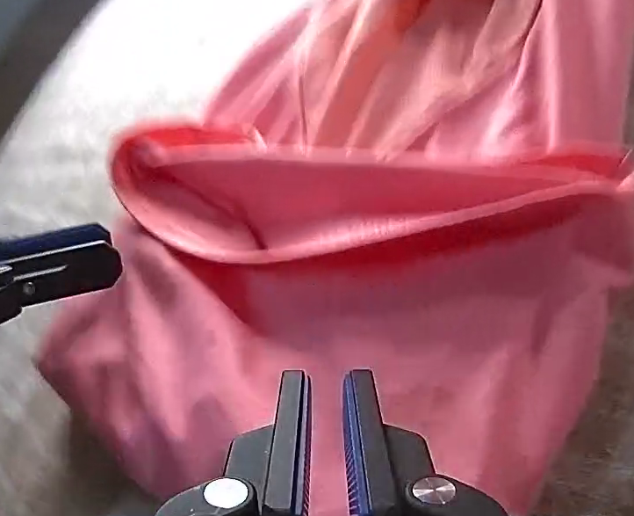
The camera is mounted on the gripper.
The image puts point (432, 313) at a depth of 6in.
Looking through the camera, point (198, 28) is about 14in away.
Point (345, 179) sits 6in from the camera.
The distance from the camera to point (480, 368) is 5in.
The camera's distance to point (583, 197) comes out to 5in.
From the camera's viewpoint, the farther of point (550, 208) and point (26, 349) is point (26, 349).
